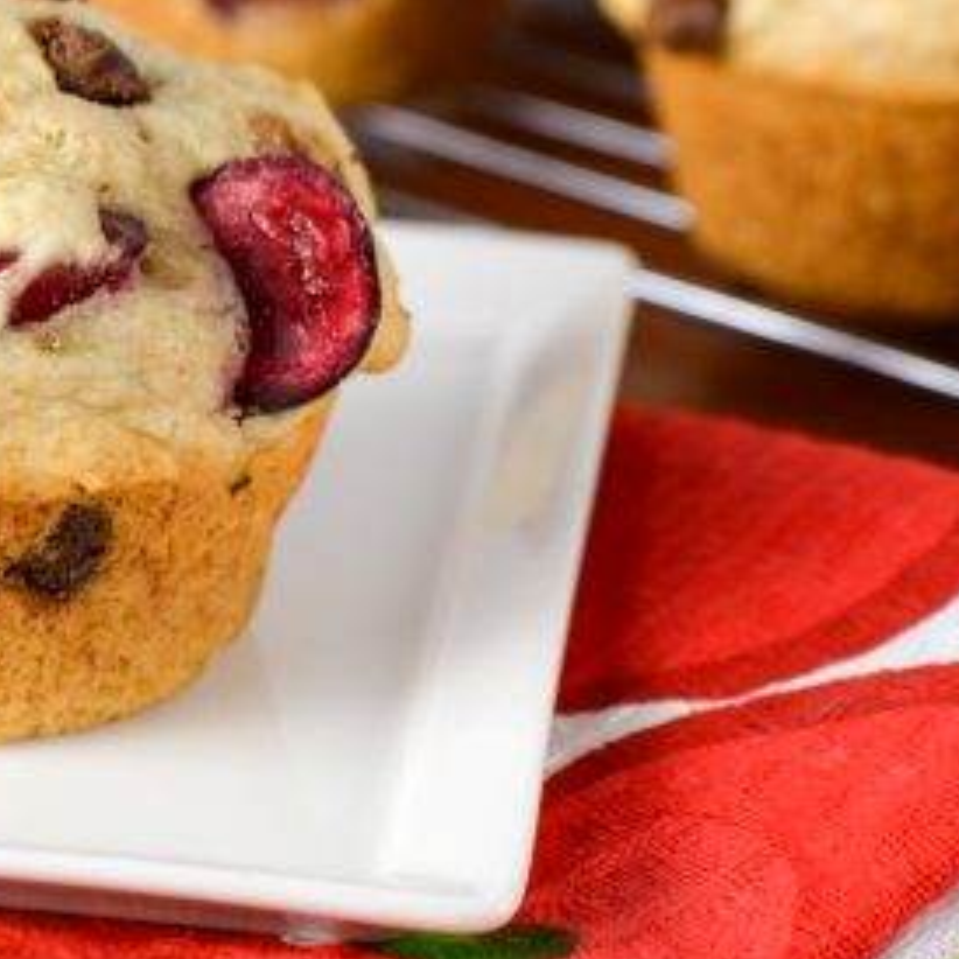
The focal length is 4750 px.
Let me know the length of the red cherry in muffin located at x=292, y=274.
2.1 cm
